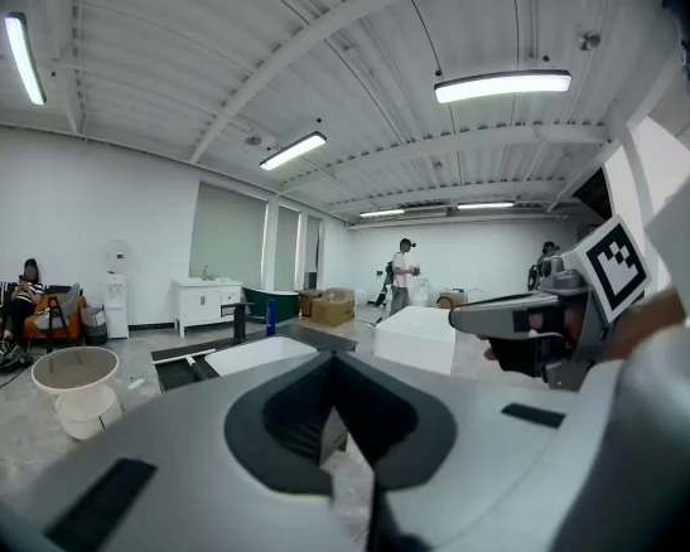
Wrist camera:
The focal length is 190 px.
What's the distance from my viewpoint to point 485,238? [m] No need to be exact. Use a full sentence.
Measured from the camera, point 485,238 is 4.23 m away.
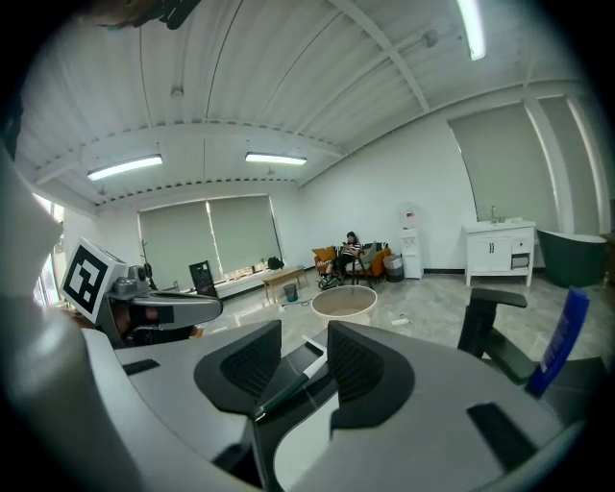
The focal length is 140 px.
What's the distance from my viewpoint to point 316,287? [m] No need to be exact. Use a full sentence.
Measured from the camera, point 316,287 is 2.85 m away.
